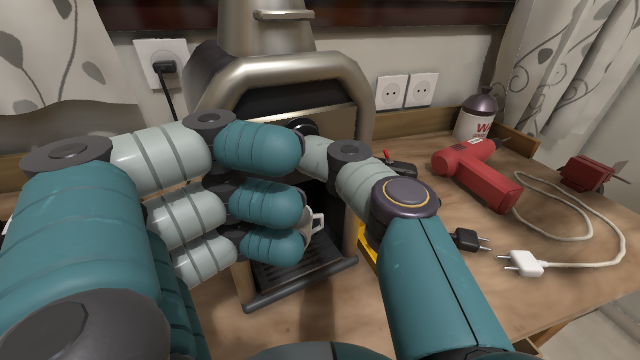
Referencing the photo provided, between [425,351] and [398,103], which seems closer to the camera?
[425,351]

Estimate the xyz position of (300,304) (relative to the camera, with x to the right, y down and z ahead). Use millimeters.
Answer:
(-24, 154, 317)

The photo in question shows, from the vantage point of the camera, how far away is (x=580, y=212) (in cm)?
45.5

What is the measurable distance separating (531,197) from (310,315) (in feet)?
1.565

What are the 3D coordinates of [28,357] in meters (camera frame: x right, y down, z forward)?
(-0.048, 0.029, 0.042)

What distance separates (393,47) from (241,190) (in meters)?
0.579

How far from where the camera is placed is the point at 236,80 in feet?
0.550

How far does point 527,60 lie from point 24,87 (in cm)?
95.2

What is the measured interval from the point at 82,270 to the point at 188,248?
102mm

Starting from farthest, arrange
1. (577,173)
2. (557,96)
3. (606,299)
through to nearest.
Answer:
(557,96)
(577,173)
(606,299)

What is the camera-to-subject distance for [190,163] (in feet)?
0.384

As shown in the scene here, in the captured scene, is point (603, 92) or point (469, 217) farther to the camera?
point (603, 92)

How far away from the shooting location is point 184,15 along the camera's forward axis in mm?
425

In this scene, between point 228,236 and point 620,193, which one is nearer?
point 228,236

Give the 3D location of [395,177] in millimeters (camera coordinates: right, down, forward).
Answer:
(43, -1, 144)

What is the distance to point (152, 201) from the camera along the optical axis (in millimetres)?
131

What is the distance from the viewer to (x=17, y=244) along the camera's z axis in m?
0.062

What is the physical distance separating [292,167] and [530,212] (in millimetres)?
519

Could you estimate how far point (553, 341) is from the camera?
3.265 feet

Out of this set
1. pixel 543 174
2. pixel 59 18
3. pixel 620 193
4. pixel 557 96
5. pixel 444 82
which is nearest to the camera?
pixel 59 18

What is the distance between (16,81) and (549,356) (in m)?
1.612

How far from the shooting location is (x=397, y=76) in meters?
0.619

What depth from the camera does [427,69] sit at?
0.643 meters
